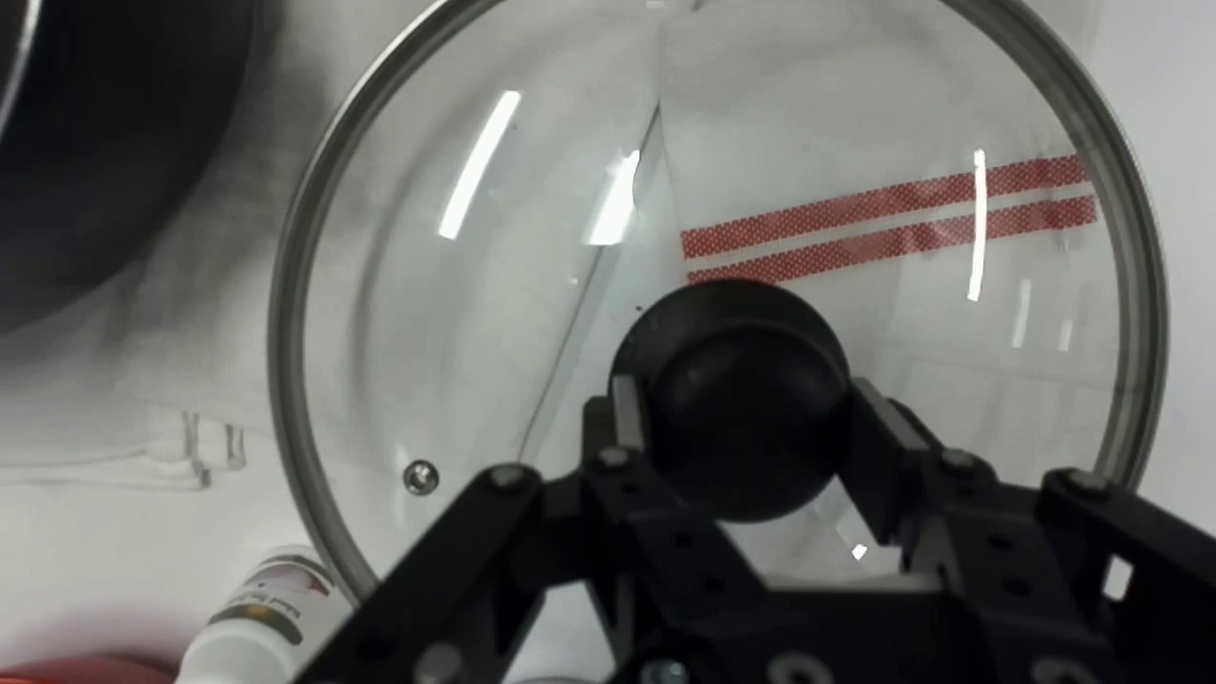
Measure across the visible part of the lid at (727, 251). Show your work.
True span ≈ 24.3 cm
Edges: (271, 319), (1143, 190)
Apparent span = sqrt((1143 - 271)^2 + (319 - 190)^2) = 881 px
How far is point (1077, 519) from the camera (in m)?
0.114
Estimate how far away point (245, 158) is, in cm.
23.4
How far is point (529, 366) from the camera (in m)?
0.252
